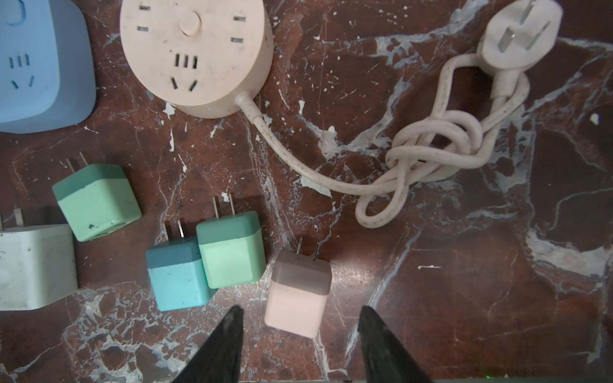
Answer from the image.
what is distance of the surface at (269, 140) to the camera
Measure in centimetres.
Roughly 15.6 centimetres.
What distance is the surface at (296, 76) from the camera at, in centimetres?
Roughly 16.8 centimetres.
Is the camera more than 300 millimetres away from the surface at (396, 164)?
No.
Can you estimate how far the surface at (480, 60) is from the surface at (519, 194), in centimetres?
Roughly 9.5 centimetres.
